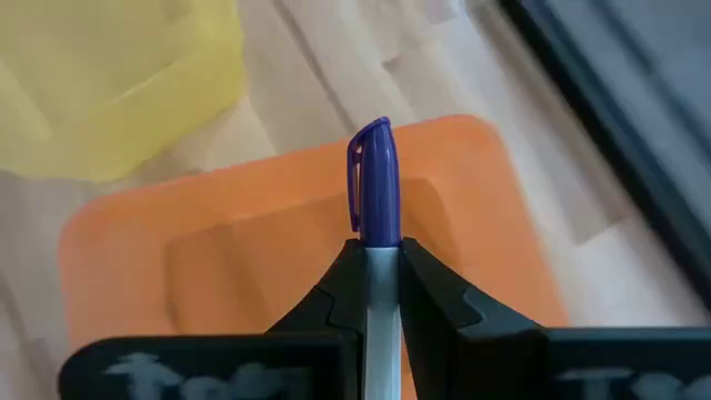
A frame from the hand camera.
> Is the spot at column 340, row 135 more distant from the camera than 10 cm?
yep
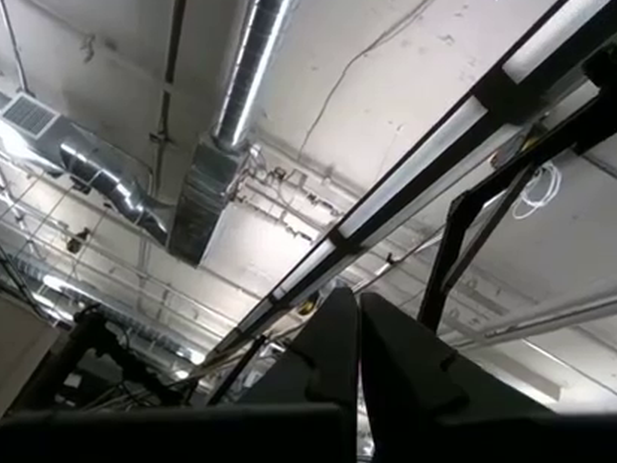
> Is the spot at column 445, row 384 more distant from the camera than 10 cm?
nope
